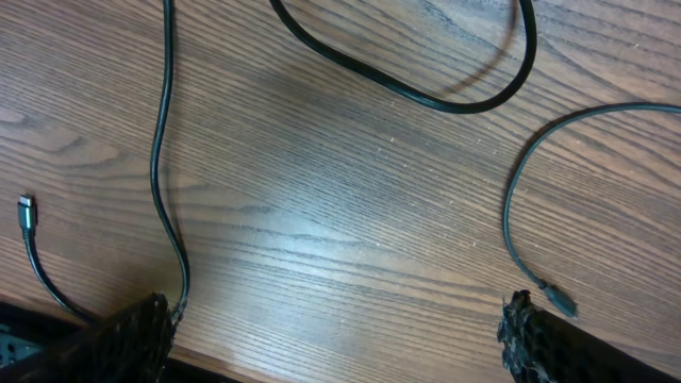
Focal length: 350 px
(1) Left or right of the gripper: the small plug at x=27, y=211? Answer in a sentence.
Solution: To reach the small plug at x=27, y=211, the hand has to go left.
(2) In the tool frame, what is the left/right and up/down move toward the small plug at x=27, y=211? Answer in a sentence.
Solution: The in-plane displacement from the gripper axis to the small plug at x=27, y=211 amounts to 24.9 centimetres to the left and 6.0 centimetres down.
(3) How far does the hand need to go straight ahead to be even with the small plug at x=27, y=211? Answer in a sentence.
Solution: The fingertips would draw level with the small plug at x=27, y=211 after a forward move of 16.5 centimetres.
